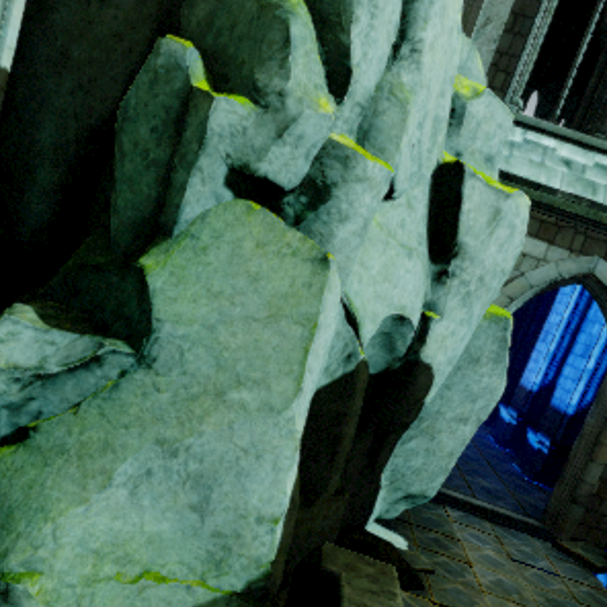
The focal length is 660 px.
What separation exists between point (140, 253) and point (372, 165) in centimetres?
247

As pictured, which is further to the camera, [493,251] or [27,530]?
[493,251]

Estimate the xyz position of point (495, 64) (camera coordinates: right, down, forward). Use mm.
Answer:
(3603, -4429, 13490)

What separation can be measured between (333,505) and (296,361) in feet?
7.90

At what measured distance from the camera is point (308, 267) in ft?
21.1

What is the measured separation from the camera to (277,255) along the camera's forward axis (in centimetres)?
644

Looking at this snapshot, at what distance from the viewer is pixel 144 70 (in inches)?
267

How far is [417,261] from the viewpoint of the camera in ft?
28.0

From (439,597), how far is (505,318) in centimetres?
431

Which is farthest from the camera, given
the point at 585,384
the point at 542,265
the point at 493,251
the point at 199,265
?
the point at 585,384

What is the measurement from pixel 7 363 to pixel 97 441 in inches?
46.3

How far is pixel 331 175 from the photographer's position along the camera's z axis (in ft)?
21.9

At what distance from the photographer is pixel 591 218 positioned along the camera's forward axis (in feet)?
41.5

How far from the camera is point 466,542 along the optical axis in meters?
11.4

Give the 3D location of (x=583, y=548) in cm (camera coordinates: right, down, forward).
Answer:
(547, 485, 1266)

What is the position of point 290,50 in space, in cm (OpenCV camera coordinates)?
(-15, -230, 649)

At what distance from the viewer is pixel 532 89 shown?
23619 millimetres

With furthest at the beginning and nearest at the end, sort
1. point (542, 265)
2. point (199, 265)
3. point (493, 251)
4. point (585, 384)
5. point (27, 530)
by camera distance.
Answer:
point (585, 384) > point (542, 265) > point (493, 251) > point (199, 265) > point (27, 530)

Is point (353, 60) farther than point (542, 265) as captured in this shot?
No

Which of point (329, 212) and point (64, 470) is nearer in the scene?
point (64, 470)

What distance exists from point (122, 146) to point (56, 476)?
11.1 feet

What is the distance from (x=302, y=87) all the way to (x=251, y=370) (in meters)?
2.72

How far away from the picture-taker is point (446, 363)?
9.47 metres
